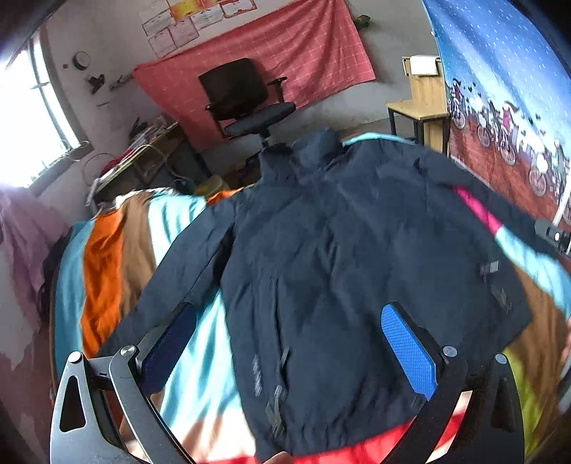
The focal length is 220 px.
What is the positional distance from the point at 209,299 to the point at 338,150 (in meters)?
0.464

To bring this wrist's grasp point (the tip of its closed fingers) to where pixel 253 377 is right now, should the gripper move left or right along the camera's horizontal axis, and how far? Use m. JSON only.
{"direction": "left", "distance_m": 0.044}

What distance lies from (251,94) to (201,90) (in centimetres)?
42.5

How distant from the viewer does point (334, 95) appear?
162.3 centimetres

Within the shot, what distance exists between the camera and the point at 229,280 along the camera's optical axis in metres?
0.335

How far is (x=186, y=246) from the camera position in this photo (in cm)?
40.2

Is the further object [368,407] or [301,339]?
[301,339]

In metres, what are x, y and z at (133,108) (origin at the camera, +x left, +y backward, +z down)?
(1.336, -1.240, -1.143)

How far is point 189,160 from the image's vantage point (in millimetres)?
1731

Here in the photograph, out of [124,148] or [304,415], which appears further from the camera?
[124,148]

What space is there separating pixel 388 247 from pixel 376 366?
0.522 feet

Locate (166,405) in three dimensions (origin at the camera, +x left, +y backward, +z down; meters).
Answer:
(0.191, -0.227, 0.253)

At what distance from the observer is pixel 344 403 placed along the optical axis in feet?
0.539

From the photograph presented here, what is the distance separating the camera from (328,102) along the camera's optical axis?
5.462 ft

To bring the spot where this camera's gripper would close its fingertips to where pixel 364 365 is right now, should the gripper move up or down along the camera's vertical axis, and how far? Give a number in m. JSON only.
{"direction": "down", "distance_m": 0.086}

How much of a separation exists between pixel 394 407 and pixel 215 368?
9.60 inches

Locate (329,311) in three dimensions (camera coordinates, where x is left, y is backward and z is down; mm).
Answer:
(-45, -236, 78)

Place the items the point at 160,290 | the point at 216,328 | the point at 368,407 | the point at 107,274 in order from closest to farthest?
the point at 368,407 < the point at 216,328 < the point at 160,290 < the point at 107,274

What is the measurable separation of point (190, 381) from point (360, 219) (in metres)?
0.368

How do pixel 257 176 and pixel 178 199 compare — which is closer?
pixel 178 199

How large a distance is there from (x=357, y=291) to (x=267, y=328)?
0.120 metres

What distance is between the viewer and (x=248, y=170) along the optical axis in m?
1.717

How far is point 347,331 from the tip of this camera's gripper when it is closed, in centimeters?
11.6

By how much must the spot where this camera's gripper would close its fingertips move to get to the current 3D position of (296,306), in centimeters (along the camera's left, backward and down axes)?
(-0.9, -12.6, 4.3)

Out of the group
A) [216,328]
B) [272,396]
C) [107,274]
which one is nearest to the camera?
[272,396]

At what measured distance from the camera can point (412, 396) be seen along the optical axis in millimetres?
155

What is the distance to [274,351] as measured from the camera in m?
0.233
